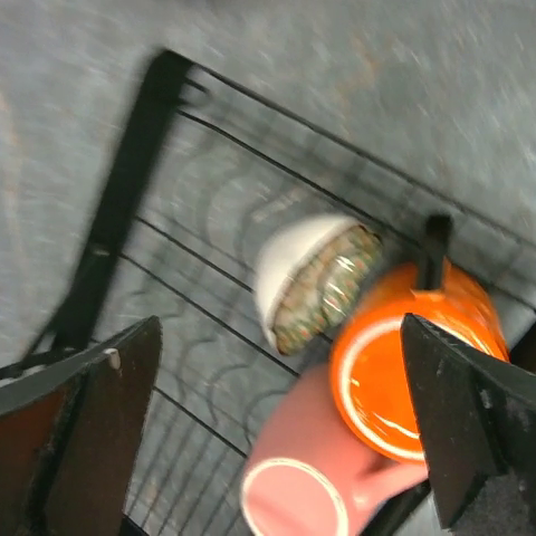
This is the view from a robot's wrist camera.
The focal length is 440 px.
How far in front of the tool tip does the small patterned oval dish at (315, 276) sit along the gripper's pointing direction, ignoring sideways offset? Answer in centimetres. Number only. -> 11.5
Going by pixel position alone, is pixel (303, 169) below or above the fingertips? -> above
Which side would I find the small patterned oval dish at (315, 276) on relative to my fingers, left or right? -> right
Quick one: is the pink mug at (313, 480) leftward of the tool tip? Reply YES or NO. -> NO
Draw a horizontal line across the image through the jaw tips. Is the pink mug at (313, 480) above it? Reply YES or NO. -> NO
